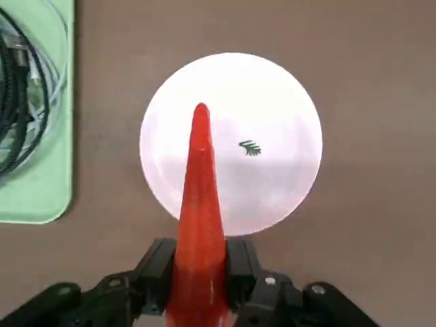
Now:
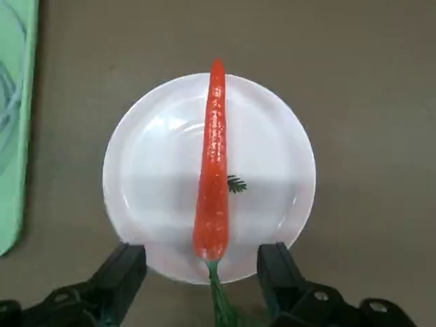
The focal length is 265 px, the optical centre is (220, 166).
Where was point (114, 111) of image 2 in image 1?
[144, 91]
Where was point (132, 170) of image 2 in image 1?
[163, 142]
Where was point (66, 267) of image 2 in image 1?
[110, 226]
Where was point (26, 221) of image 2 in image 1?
[75, 189]
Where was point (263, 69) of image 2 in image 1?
[274, 48]
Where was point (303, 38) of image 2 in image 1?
[309, 18]
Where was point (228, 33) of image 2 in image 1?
[242, 16]
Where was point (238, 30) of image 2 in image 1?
[250, 14]
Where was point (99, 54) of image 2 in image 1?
[129, 40]
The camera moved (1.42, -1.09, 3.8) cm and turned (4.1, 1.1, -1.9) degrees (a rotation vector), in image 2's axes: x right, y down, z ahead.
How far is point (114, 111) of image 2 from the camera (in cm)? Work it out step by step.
Same point in image 1: (144, 91)
Lens distortion: small
Corrected for the turn = (144, 91) rotated by (-4.1, -1.1, 1.9) degrees = (142, 108)
Shift in x = 142 - 114 = 28 px
Pixels from centre = 142 - 220 = -78 px
Depth = (focal length * move right - pixels from centre * move ahead) / shift = (265 * 1.42 - (-78) * 3.8) / 28 = (376.3 - (-296.4)) / 28 = 672.7 / 28 = 24.0 cm
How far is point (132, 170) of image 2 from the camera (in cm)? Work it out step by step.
Same point in image 1: (163, 142)
Lens distortion: small
Corrected for the turn = (163, 142) rotated by (-4.1, -1.1, 1.9) degrees = (158, 159)
Shift in x = 158 - 132 = 26 px
Pixels from centre = 158 - 220 = -62 px
Depth = (focal length * move right - pixels from centre * move ahead) / shift = (265 * 1.42 - (-62) * 3.8) / 26 = (376.3 - (-235.6)) / 26 = 611.9 / 26 = 23.5 cm
